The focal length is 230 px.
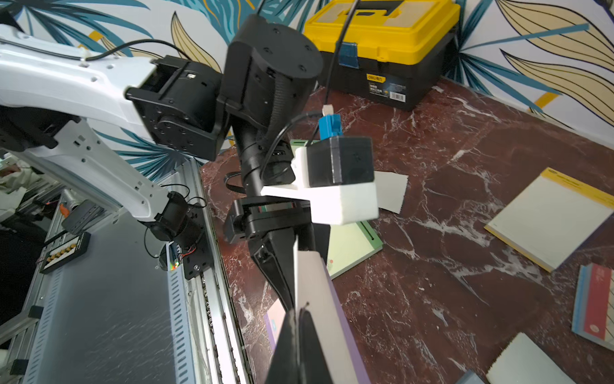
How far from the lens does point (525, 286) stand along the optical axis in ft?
1.139

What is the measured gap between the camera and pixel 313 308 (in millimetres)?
91

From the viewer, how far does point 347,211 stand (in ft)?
0.409

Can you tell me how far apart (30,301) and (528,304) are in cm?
116.3

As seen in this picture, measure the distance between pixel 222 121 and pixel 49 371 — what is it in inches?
28.58

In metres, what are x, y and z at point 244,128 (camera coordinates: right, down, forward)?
(-0.064, -0.060, 0.229)

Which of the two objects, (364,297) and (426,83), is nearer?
(364,297)

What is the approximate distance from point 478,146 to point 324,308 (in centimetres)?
54.0

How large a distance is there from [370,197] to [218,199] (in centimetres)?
57.7

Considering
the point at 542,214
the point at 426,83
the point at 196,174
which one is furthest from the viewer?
the point at 196,174

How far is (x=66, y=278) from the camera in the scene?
63.3 centimetres

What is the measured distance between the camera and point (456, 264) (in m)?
0.386

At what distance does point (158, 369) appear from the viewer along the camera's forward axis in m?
0.425

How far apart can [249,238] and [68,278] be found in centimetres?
81.9

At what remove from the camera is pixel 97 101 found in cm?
21.2

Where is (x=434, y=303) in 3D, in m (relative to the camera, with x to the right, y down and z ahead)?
(0.197, 0.162, 0.366)

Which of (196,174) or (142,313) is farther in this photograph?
(196,174)

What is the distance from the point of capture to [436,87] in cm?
61.3

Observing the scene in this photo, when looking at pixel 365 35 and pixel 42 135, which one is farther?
pixel 365 35

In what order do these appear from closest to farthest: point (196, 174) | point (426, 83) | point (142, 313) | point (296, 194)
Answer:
point (296, 194), point (142, 313), point (426, 83), point (196, 174)

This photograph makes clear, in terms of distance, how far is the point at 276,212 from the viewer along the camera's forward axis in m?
0.185

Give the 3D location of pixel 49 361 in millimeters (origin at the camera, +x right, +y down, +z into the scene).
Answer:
(-600, 368, 499)

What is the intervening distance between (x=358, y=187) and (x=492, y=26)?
60.3 cm
